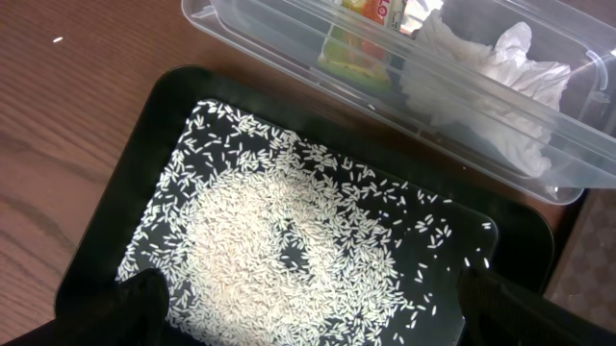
The black tray @ (x=189, y=85) is on the left or the right of the end effector? Answer: left
The gripper tips — how far from the white tissue @ (x=537, y=78)? Answer: approximately 0.206 meters
In the end effector frame, what up/down move lines me up with the black tray @ (x=189, y=85)? Answer: up: 0.032 meters
Given the gripper's current pointing direction, how far ahead of the fingertips is the black tray @ (x=189, y=85)? Answer: approximately 0.151 meters
